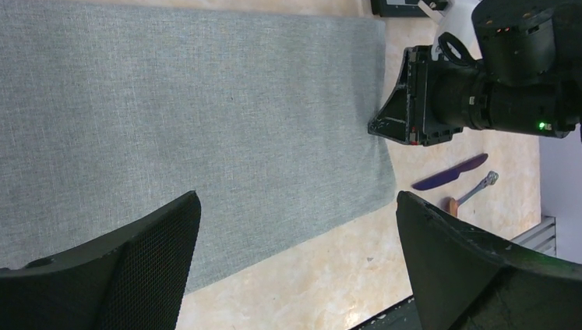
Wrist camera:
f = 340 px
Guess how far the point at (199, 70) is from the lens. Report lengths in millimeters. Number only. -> 305
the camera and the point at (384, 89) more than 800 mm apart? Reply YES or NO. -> NO
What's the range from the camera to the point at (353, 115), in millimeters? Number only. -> 411
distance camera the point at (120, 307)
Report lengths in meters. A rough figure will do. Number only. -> 0.08
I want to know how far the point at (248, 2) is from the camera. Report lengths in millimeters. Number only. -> 329
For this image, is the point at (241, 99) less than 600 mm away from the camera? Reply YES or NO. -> YES
